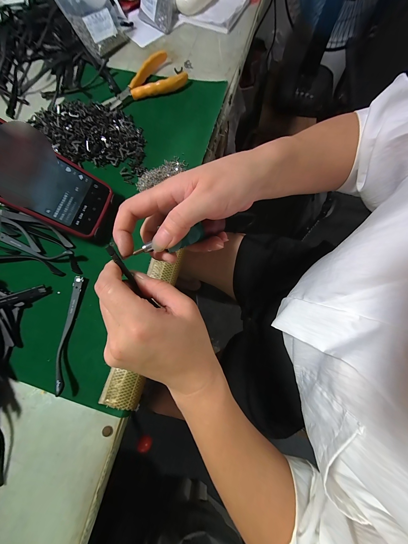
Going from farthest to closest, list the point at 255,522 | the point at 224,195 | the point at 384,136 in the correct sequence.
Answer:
the point at 384,136
the point at 255,522
the point at 224,195

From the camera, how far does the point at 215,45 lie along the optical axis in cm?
38.9

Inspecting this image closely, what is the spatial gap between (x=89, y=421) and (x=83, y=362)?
61 mm

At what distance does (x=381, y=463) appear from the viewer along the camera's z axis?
0.460 ft

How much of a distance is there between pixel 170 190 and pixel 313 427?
26.4cm

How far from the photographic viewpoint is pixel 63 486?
20.7 centimetres

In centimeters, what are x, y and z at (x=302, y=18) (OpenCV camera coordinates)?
(26.8, -68.7, 56.0)

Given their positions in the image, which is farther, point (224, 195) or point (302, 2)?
point (302, 2)

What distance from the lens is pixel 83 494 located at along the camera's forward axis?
207mm

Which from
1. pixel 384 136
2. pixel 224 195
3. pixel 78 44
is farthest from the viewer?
pixel 78 44

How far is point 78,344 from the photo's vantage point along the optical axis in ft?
0.810

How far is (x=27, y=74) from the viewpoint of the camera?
1.235 feet

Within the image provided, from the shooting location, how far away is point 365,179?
25.2 centimetres

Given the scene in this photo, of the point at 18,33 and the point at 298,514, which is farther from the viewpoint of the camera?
the point at 18,33

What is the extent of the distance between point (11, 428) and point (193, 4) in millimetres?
720

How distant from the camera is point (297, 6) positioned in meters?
0.535

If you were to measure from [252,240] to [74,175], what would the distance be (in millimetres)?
325

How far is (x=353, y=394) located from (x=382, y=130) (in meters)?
0.263

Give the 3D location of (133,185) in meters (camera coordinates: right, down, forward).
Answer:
(-0.103, -0.127, 0.304)

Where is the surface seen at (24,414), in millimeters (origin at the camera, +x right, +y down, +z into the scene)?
(-200, 159, 230)

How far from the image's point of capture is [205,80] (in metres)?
0.357

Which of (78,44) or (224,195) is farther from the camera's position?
(78,44)

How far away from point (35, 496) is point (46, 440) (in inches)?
1.83
